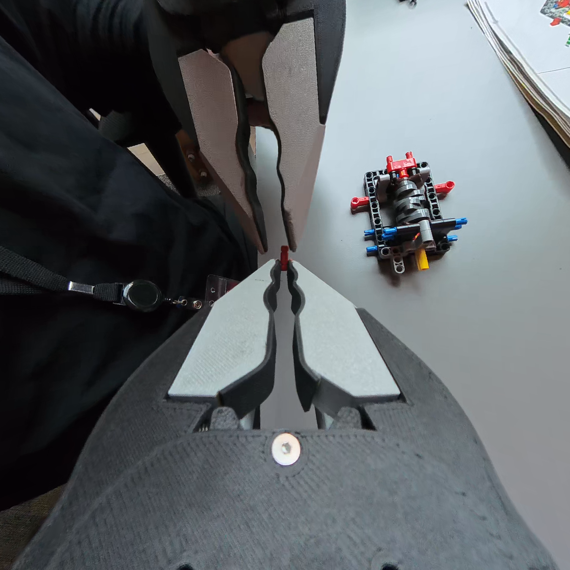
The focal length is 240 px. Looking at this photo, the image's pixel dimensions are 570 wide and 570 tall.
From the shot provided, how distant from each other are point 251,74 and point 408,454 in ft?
0.576

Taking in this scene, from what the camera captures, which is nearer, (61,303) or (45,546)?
(45,546)

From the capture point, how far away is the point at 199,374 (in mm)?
69

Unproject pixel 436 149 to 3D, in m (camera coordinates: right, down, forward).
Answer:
(0.146, -0.131, 0.231)

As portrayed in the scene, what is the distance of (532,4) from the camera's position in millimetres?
250

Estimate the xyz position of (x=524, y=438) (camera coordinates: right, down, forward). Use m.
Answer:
(0.162, 0.104, 0.161)

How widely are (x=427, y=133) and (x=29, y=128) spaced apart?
0.341 metres

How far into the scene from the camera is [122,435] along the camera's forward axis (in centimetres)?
5.6

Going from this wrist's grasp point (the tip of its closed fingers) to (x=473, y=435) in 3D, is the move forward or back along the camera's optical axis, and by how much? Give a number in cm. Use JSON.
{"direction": "back", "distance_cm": 9.7}

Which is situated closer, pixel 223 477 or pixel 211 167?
pixel 223 477

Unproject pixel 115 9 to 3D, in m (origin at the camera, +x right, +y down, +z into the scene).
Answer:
(-0.158, -0.256, 0.222)

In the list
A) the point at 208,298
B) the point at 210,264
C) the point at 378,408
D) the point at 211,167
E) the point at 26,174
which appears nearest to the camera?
the point at 378,408

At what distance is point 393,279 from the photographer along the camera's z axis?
20.7 cm

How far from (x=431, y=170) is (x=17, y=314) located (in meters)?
0.349

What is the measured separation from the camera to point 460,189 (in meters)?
0.216

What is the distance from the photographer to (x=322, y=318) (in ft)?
0.296

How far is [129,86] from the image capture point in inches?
10.59

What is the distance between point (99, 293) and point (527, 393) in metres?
0.325

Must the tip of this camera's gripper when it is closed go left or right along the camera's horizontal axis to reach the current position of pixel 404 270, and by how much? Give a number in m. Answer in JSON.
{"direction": "right", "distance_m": 0.104}

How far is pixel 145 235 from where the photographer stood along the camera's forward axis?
22.5 cm

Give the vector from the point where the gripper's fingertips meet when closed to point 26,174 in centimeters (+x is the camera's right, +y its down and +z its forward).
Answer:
(-18.3, -6.5, 1.7)

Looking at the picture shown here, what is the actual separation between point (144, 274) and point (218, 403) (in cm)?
19.9

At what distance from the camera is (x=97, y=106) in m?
0.292

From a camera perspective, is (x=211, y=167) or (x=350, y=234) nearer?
(x=211, y=167)

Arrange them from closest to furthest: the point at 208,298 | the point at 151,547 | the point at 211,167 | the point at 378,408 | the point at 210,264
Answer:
the point at 151,547, the point at 378,408, the point at 211,167, the point at 208,298, the point at 210,264

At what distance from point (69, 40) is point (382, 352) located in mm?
389

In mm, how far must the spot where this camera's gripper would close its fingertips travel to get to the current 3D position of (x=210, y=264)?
149
